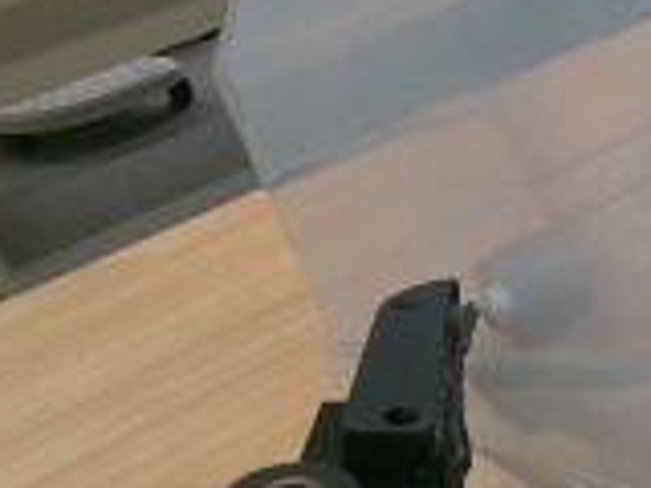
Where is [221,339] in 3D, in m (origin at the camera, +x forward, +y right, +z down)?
(0.422, -0.046, 0.045)

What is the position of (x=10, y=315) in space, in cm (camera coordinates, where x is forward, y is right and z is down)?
(47.7, -15.5, 3.7)

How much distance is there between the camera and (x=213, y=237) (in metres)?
0.49

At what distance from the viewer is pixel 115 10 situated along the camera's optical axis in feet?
4.66

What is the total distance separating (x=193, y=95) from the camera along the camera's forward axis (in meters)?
2.06

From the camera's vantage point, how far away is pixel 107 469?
1.228 feet

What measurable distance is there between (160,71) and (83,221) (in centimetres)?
42.9

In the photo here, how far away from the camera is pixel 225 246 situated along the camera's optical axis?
48.1 centimetres

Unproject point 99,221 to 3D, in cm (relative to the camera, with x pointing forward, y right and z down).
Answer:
(172.7, -40.3, -3.8)

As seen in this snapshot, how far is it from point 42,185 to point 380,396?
6.208 feet

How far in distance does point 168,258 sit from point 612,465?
1.352ft

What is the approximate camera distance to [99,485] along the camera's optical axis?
1.206 ft

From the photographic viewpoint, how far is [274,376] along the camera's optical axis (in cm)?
39.3

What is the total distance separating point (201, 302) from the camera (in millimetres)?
448

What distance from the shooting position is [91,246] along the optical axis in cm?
166.6
